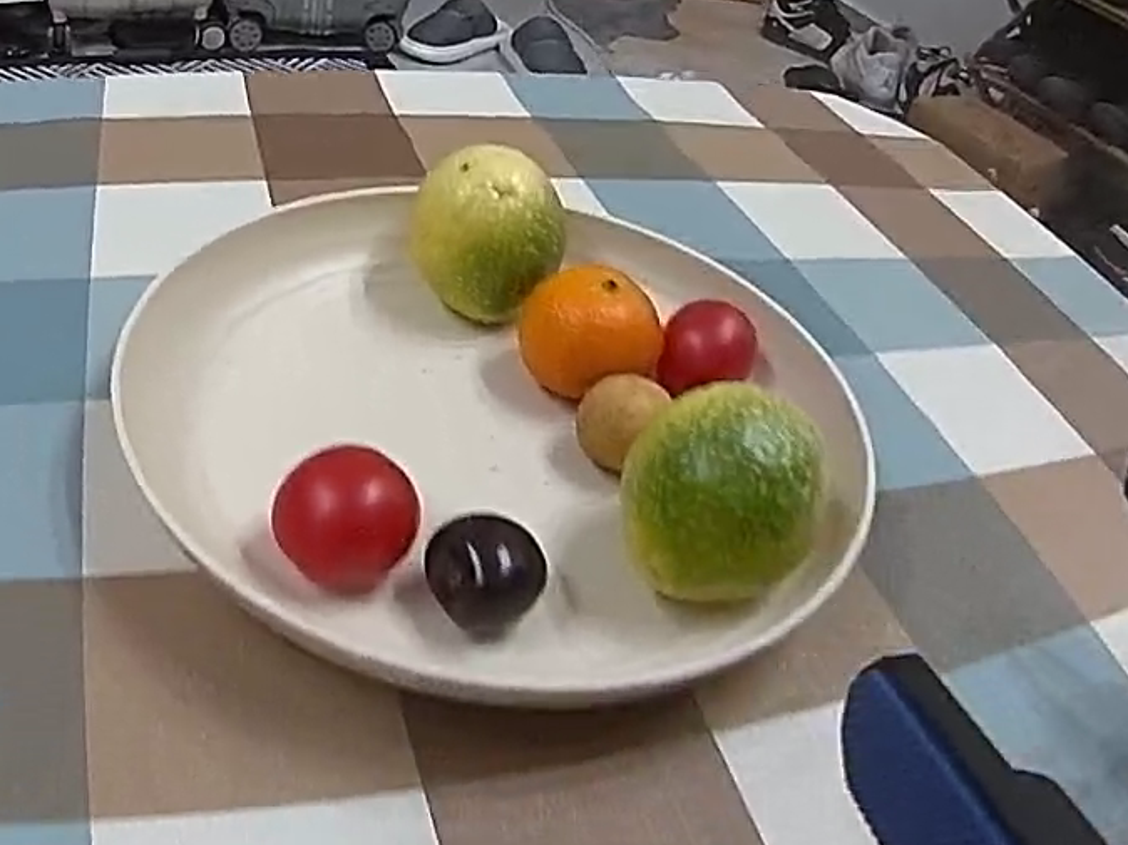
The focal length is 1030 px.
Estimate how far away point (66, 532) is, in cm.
23.7
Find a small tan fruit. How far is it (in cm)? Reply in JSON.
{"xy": [623, 390], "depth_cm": 26.0}
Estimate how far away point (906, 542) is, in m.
0.265
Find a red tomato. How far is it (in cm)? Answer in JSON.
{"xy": [343, 511], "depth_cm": 21.6}
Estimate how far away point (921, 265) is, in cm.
40.3
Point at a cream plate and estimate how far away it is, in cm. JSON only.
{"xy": [297, 338], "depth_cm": 30.3}
